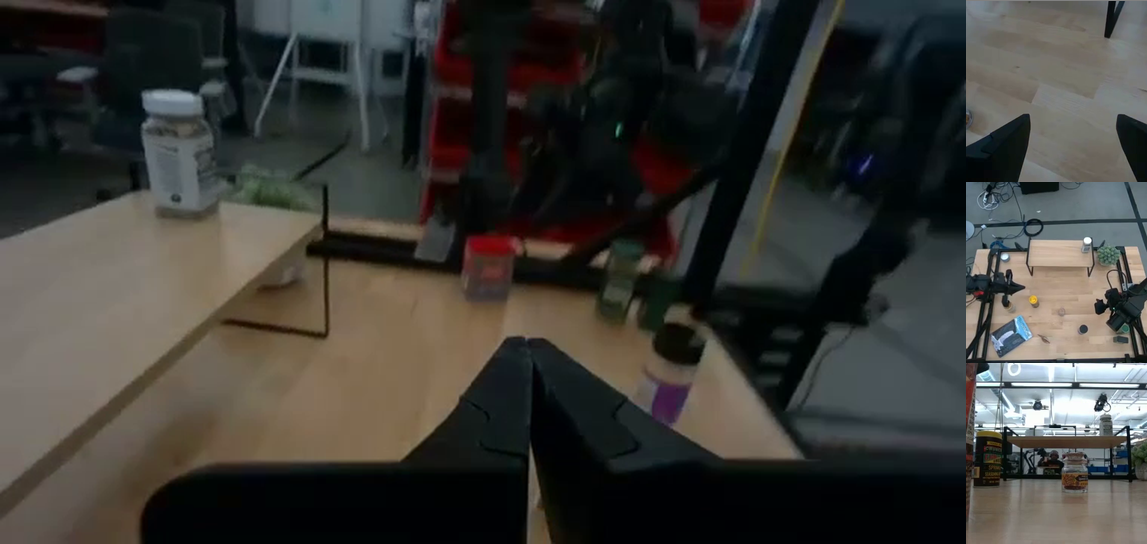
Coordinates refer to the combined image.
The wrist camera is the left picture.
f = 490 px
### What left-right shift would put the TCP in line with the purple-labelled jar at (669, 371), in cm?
15.6 centimetres right.

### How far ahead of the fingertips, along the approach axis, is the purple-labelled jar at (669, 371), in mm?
About 293 millimetres.

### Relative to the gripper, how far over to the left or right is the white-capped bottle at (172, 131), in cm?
27.9 centimetres left.

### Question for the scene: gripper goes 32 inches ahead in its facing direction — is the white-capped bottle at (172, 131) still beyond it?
No.

